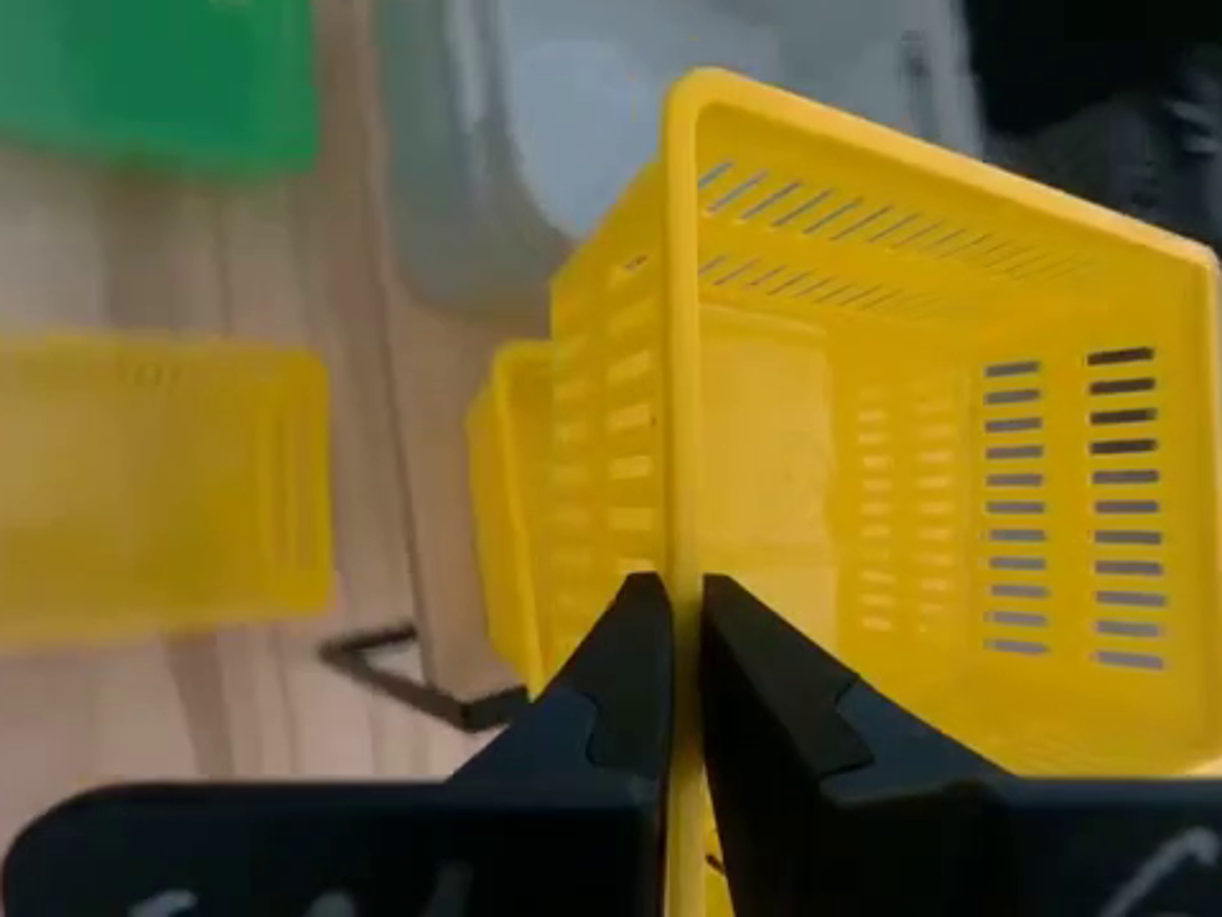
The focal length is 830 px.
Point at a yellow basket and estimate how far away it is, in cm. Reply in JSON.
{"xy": [98, 467], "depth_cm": 35.9}
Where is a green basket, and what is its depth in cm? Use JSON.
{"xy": [133, 80], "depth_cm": 38.0}
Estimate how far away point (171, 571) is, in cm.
37.1
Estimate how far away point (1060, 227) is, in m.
0.165
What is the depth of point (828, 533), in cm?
23.0
